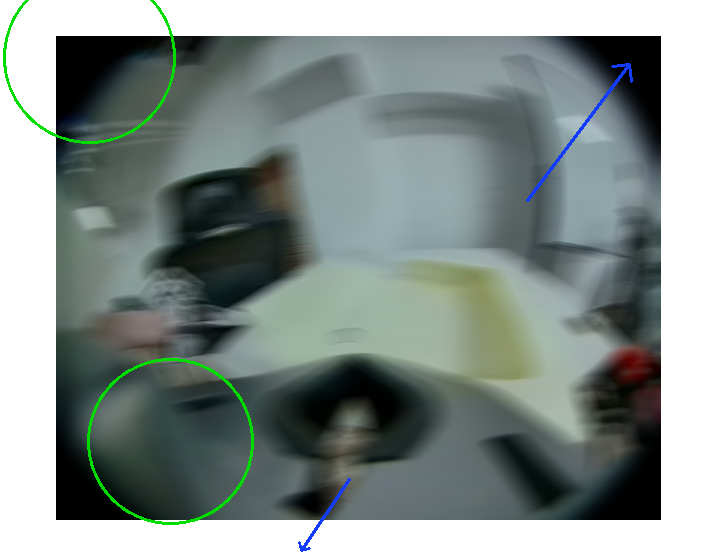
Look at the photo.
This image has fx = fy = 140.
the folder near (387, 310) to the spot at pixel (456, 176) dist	30 inches
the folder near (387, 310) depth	10 inches
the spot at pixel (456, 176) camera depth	21 inches
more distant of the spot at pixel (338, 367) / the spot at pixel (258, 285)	The spot at pixel (258, 285)
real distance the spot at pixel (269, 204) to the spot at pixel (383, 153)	31 inches
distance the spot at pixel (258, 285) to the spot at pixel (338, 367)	23 inches
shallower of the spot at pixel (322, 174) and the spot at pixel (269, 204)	The spot at pixel (322, 174)
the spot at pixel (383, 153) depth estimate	22 inches
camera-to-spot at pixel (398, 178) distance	24 inches
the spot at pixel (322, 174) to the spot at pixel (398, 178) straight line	15 inches
